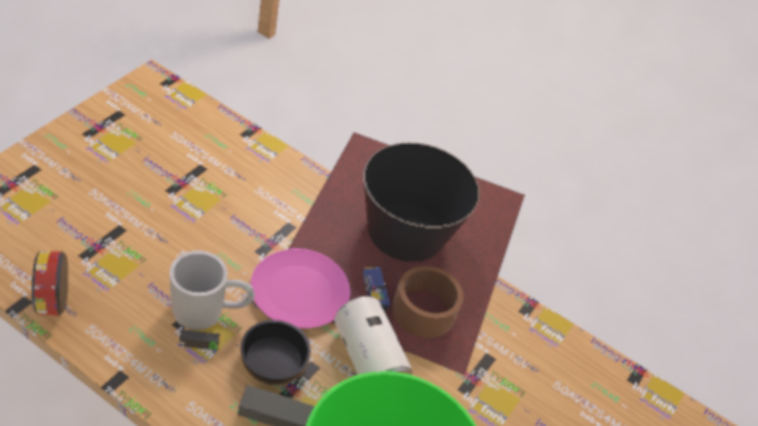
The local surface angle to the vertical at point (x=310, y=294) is 90°.
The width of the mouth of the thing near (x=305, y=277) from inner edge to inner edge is 5.4 inches.
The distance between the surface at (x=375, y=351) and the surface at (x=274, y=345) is 5.7 inches.
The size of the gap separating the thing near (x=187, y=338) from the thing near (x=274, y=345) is 1.1 inches.
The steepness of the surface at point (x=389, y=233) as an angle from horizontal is 76°.
